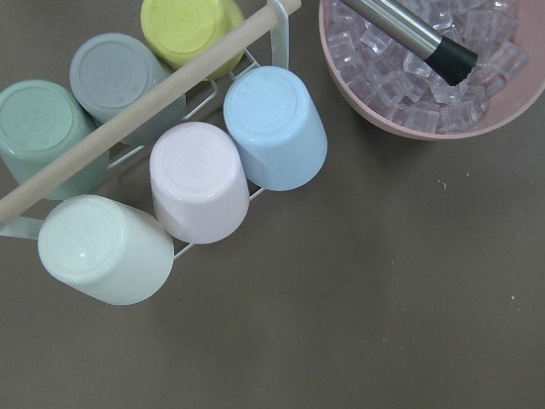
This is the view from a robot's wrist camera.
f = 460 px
what's the real distance the spot at <46, 90> to the spot at <213, 291>
Measure in cm. Roughly is fine. -> 23 centimeters
Depth-wise, which is further back, the spot at <539, 109> or the spot at <519, 93>? -> the spot at <539, 109>
From where this photo was taken, how far away is the spot at <46, 90>? Measure in cm. Roughly is fine. -> 30 centimeters
Checking: how far is the spot at <213, 291> from my camera right now? Measure in cm. Roughly is fine. -> 44 centimeters
